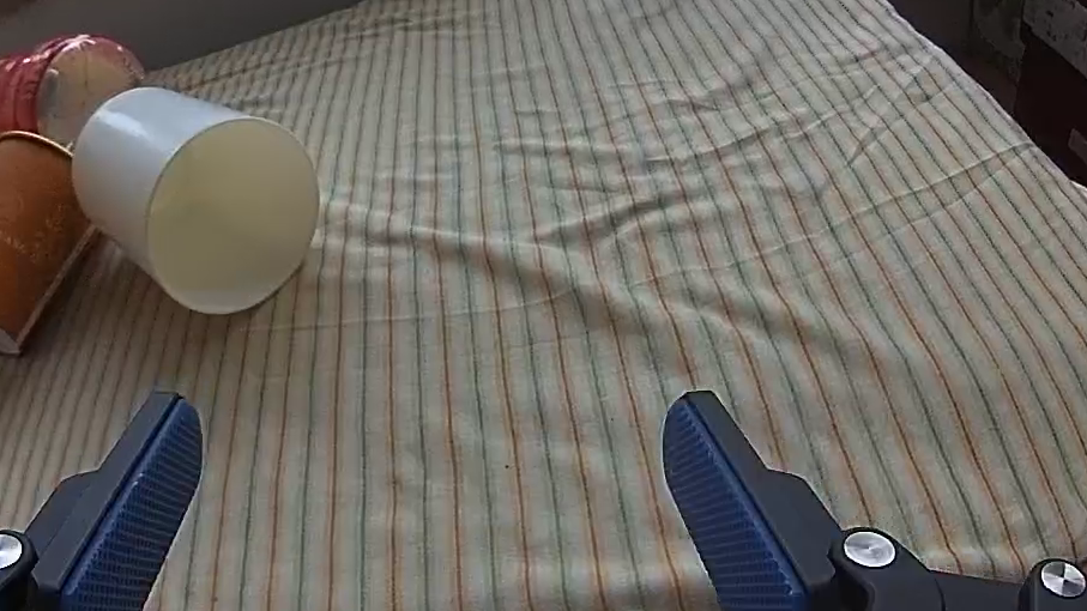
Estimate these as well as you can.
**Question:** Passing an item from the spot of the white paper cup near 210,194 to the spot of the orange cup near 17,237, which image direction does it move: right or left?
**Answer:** Left

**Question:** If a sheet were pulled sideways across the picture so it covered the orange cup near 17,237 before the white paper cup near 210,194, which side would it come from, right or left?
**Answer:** Left

